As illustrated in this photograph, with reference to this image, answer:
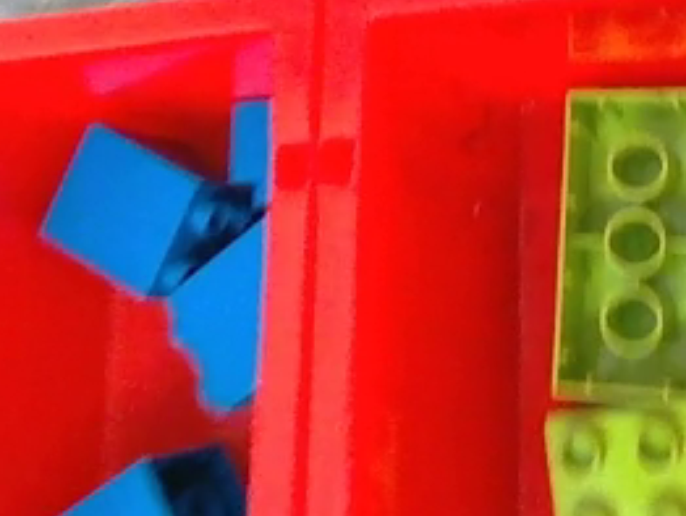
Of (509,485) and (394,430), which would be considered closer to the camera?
(394,430)

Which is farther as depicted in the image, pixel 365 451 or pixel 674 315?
pixel 674 315

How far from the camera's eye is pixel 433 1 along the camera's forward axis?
0.568ft

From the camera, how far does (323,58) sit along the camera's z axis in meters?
0.183

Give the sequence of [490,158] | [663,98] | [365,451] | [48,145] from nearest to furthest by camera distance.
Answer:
[365,451]
[663,98]
[490,158]
[48,145]

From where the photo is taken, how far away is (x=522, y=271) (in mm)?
240

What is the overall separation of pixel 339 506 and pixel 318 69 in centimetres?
7.5

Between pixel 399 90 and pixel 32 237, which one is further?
pixel 32 237

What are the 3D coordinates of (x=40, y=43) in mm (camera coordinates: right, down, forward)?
(-62, -45, 218)

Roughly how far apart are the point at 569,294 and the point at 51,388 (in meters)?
0.142

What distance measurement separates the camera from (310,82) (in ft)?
0.605

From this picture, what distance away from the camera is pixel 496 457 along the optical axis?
22.9 cm

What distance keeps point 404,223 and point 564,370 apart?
5.0 cm

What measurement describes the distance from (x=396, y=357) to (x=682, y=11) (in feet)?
0.259

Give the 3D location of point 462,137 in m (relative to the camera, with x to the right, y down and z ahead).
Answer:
(0.025, -0.025, 0.212)

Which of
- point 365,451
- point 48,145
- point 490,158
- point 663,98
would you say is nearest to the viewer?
point 365,451

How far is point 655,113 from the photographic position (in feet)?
0.676

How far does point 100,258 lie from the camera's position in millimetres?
264

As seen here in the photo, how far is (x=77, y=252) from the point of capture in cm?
26.8

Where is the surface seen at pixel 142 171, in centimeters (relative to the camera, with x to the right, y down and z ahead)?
(-4.8, -2.2, 26.0)

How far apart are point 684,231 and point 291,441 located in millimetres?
89

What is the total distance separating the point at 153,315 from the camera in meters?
0.294

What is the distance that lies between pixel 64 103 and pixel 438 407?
11.7 cm
